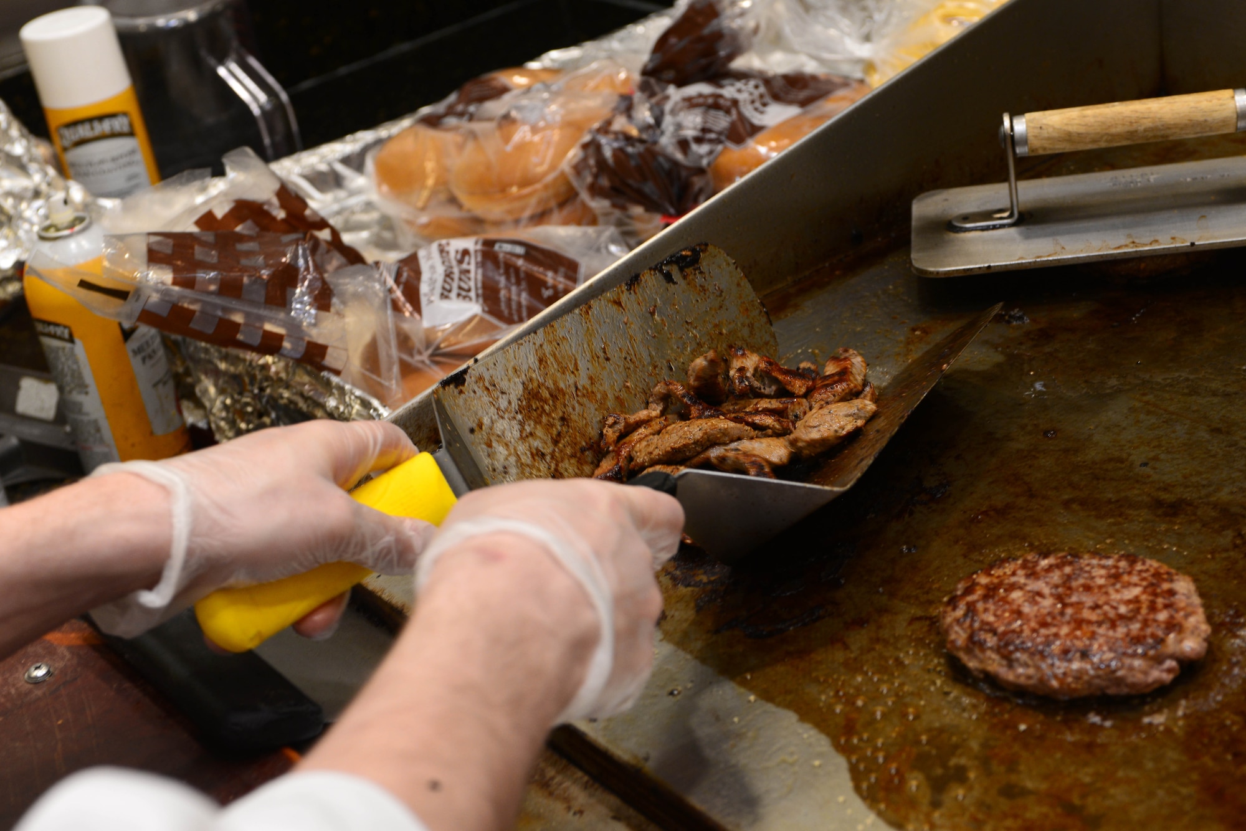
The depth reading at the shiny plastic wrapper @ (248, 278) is 78 centimeters.
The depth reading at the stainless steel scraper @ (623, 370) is 75 centimeters.
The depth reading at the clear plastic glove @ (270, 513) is 61 centimeters.
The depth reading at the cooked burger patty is 61 centimeters.
